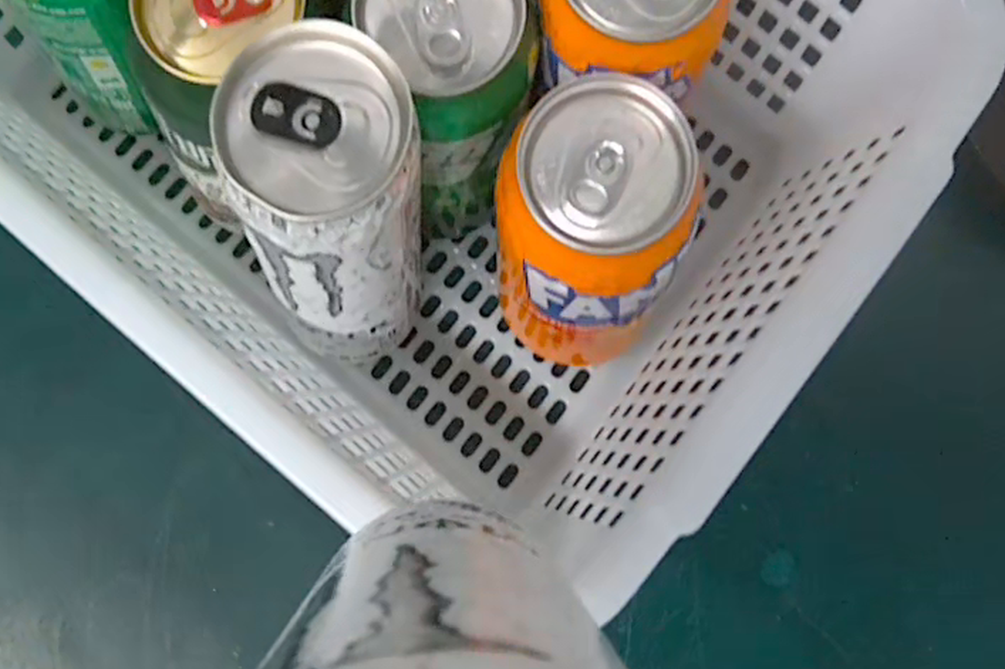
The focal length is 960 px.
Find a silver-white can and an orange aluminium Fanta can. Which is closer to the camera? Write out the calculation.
Silver-white can: at (312, 100), depth ≈ 26.1 cm
Orange aluminium Fanta can: at (596, 182), depth ≈ 28.9 cm
Depths: 26.1 < 28.9
Closer to the camera: silver-white can
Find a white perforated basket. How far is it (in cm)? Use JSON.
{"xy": [842, 94], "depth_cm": 37.1}
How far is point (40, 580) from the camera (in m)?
0.391
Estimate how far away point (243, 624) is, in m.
0.388
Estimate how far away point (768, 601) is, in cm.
38.8
